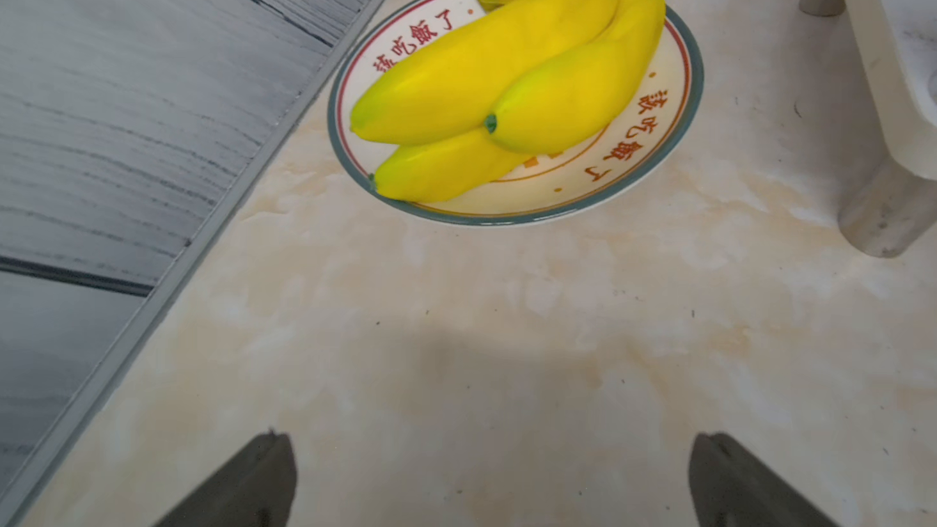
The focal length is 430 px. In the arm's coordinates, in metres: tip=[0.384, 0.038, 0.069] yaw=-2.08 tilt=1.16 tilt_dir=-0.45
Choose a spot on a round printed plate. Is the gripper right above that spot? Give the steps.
Round printed plate: at (572, 181)
Where the gripper would land: (501, 490)
Gap right in the picture: about 0.037 m
Gap up in the picture: about 0.109 m
Picture right, in the arm's axes = (cos(yaw), sin(yaw)) = (cos(-2.08), sin(-2.08)) = (-0.487, -0.873)
Picture up, in the arm's axes = (-sin(yaw), cos(yaw)) = (0.873, -0.487)
Move = gap right * picture right + gap up * picture up = 0.037 * (-0.487, -0.873) + 0.109 * (0.873, -0.487) = (0.077, -0.085) m
New position = tip + move = (0.384, 0.038) + (0.077, -0.085) = (0.461, -0.047) m
Length of the move = sqrt(0.077^2 + (-0.085)^2) = 0.115 m
Lined up (within 0.02 m)? 0.115 >= 0.02, so no
